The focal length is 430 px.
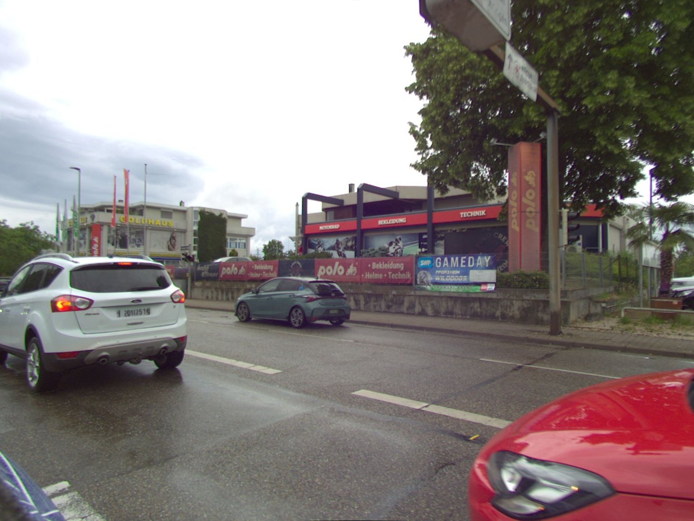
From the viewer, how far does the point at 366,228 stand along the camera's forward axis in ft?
123

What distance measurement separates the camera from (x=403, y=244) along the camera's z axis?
35619 mm

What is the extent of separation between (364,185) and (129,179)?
18.9m

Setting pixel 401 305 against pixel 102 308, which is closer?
pixel 102 308

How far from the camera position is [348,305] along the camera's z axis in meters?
11.8

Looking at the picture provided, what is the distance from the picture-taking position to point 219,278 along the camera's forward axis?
23.5m

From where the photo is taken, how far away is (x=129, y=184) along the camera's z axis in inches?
1320

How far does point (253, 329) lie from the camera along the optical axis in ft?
39.3

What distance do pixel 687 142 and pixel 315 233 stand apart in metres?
31.5

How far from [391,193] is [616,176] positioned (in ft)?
81.8

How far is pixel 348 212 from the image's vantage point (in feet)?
155

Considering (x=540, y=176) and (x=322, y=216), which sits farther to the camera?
(x=322, y=216)

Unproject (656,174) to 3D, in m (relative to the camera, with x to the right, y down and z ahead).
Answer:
(12.15, -3.27, 16.69)

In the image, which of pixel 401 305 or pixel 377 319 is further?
pixel 401 305

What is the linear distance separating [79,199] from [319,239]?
2081 cm

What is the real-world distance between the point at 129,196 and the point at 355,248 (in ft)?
61.2

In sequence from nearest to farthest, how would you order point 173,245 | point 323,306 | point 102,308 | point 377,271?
point 102,308 → point 323,306 → point 377,271 → point 173,245

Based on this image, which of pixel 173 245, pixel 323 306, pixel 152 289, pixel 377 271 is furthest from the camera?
pixel 173 245

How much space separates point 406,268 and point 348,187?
33.3m

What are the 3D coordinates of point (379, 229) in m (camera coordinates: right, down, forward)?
(2.78, -2.59, 36.66)

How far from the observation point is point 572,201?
19813 millimetres

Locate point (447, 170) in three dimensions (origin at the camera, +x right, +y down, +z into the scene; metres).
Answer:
(4.07, -3.51, 17.29)

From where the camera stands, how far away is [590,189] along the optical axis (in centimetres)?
1810
